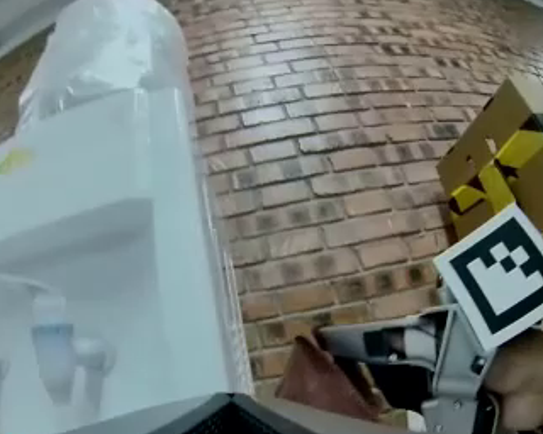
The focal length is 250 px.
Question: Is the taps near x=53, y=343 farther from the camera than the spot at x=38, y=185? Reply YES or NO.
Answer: NO

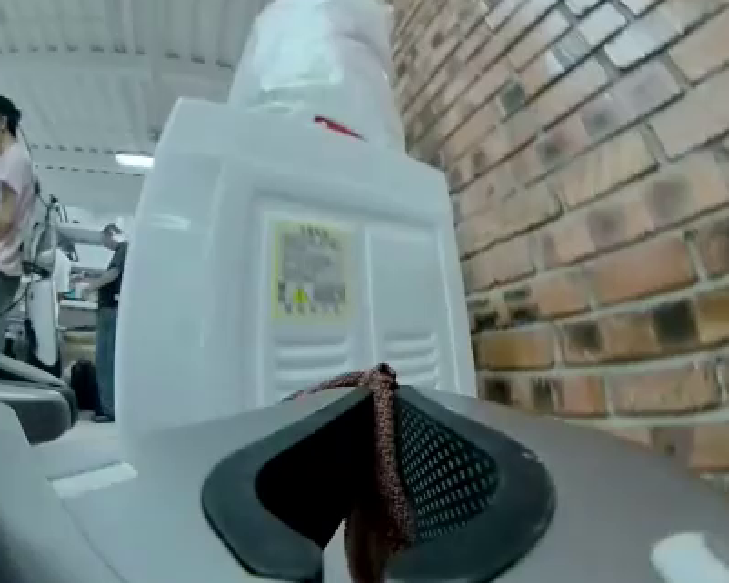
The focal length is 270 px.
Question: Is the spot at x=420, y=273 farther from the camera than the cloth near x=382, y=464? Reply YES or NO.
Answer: YES

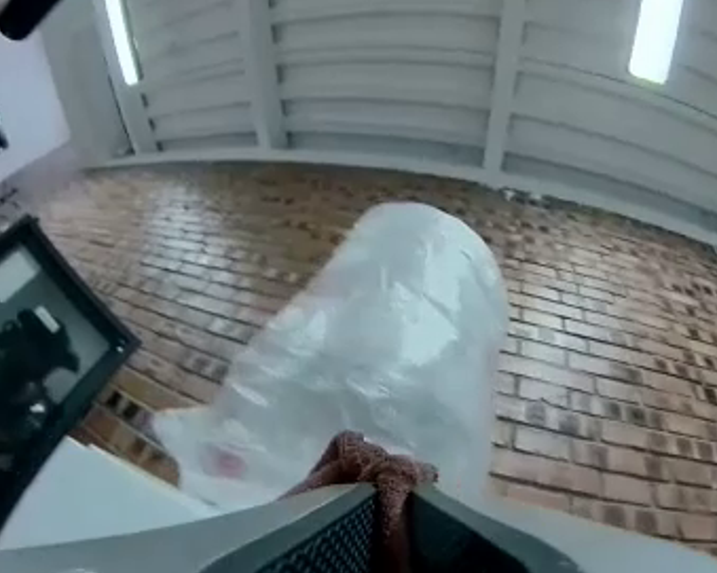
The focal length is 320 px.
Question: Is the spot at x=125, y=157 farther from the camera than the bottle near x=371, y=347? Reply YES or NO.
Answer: YES

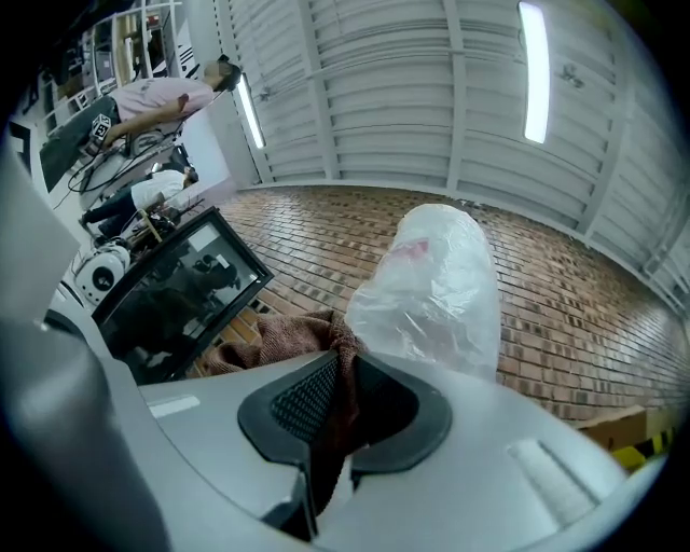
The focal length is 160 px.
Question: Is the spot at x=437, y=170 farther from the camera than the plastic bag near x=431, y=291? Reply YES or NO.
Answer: YES

